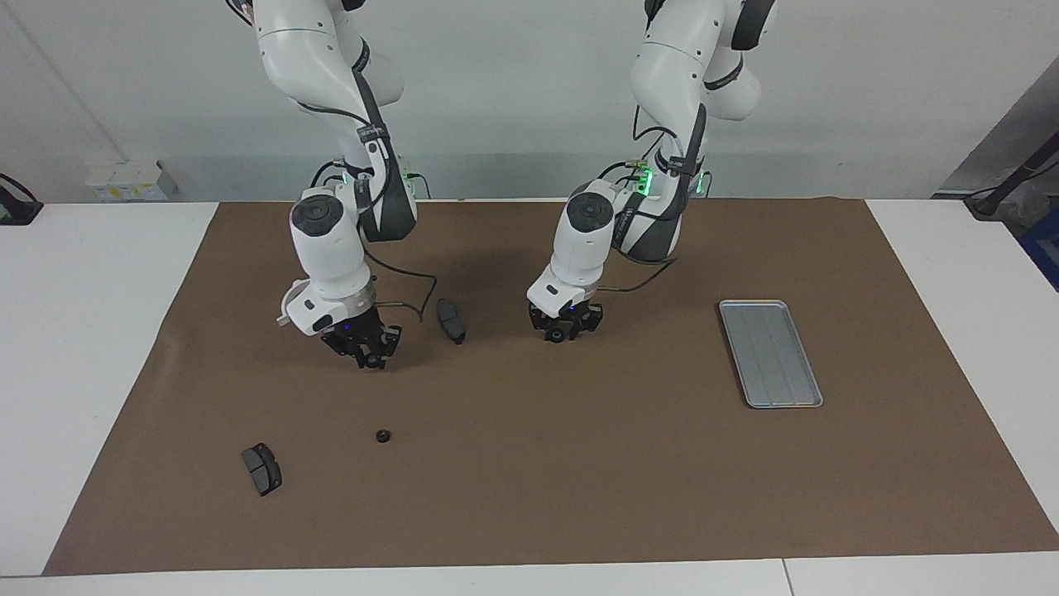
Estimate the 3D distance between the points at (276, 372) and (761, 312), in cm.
97.3
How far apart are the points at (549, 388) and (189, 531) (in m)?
0.62
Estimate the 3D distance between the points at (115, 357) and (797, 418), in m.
1.29
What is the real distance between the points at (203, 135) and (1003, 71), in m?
2.74
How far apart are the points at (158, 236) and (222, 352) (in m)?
0.39
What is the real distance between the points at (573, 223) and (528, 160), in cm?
127.0
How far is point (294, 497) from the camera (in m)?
0.83
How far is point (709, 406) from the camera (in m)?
0.94
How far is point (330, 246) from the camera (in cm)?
68.1
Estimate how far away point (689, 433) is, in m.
0.91
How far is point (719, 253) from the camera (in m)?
1.15
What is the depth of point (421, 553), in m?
0.79
